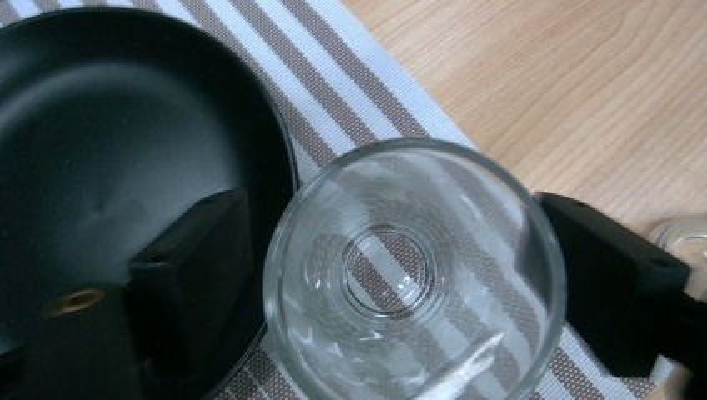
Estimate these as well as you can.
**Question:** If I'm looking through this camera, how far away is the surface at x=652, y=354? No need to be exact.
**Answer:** 70 mm.

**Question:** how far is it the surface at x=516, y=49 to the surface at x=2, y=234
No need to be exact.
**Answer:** 289 mm.

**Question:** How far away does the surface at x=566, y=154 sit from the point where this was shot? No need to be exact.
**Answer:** 192 mm.

